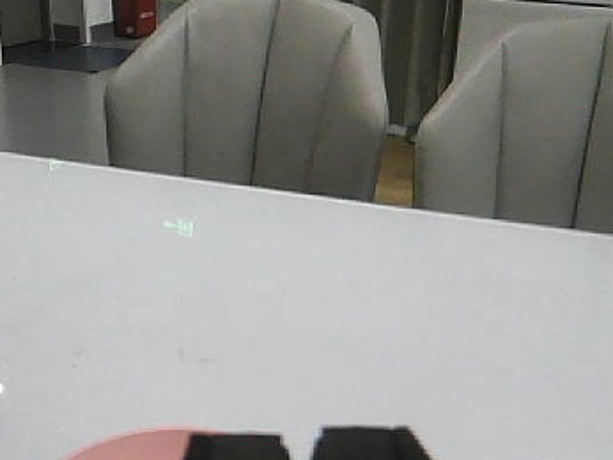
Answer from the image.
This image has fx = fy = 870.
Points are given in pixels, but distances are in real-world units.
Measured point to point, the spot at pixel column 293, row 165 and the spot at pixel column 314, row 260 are 68cm apart.
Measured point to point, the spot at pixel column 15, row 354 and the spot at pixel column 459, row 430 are 32cm apart.
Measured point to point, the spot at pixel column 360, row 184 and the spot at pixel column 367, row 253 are 53cm apart.
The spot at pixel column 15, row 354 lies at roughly 62cm from the camera.
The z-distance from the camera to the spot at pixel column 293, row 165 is 148cm.
